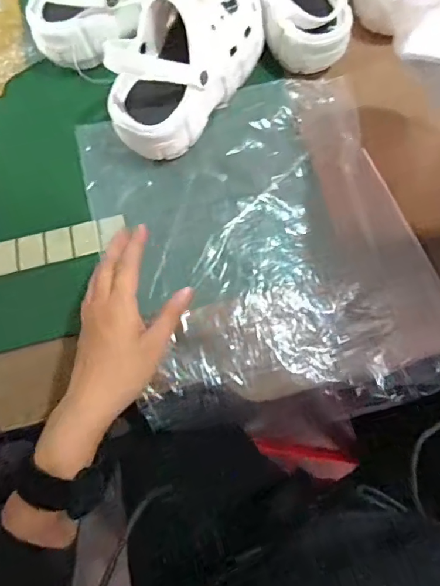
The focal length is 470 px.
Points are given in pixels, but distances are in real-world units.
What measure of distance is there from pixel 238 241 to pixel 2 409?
289 mm

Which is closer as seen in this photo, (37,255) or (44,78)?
(37,255)

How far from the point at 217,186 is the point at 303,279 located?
14.4cm

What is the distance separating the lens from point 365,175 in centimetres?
52.5

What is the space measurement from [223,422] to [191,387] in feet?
0.160

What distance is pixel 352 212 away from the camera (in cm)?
52.0

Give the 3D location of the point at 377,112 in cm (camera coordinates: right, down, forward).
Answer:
(18.8, -21.6, 53.2)

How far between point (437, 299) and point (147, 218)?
0.329 meters

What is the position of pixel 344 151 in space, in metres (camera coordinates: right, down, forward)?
(0.148, -0.169, 0.535)

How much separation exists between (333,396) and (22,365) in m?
0.326

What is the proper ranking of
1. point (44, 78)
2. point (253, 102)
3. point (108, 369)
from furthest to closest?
point (44, 78), point (253, 102), point (108, 369)

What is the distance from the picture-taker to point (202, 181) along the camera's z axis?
1.724 ft

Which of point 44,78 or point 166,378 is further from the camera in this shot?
point 44,78

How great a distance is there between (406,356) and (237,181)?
263 millimetres

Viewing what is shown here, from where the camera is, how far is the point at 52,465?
0.342 meters

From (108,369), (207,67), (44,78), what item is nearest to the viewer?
(108,369)

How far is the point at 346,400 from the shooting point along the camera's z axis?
0.477 m

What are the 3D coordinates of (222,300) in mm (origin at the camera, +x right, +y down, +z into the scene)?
(3, 7, 493)

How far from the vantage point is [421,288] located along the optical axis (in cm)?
49.9

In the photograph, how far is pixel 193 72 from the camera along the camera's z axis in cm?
46.5

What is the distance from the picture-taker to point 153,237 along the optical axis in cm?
51.8

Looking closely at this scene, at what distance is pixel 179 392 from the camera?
0.481m

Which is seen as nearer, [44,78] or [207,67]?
[207,67]
